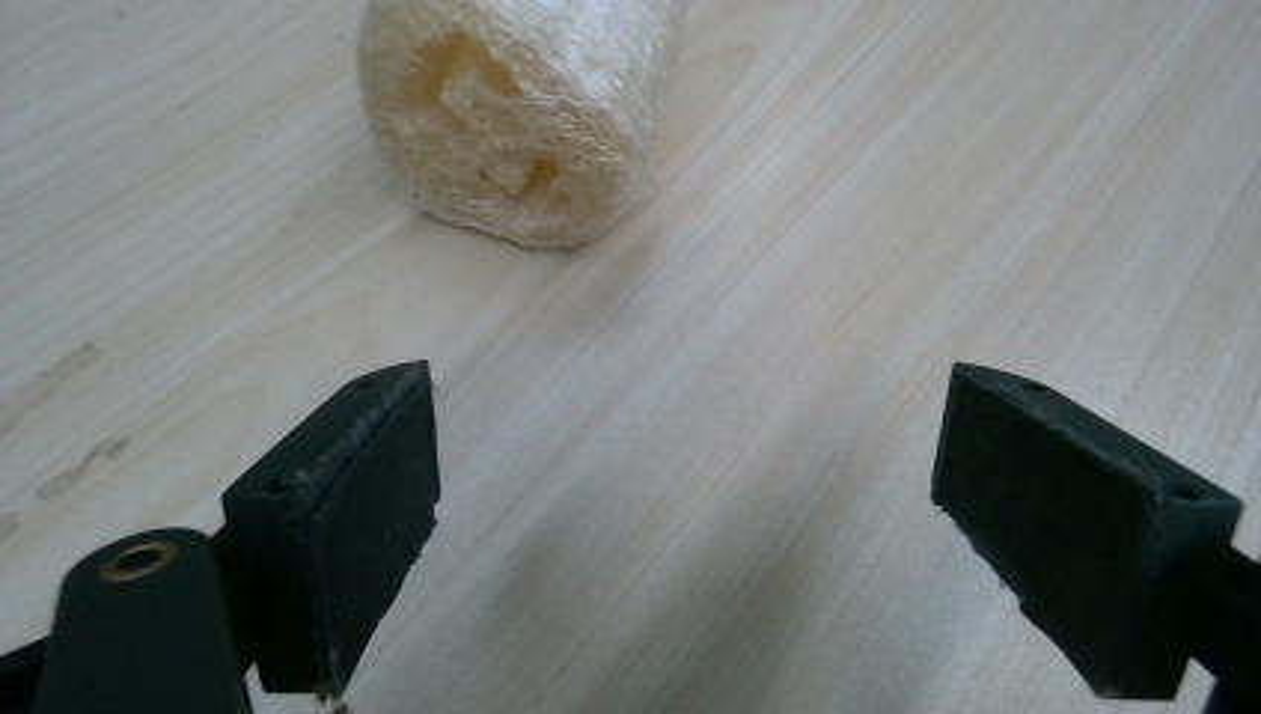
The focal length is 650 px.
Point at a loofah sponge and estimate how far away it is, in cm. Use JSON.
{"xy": [513, 84], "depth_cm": 11.7}
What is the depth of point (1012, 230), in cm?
16.2
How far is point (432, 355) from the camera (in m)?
0.147
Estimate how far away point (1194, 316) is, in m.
0.151
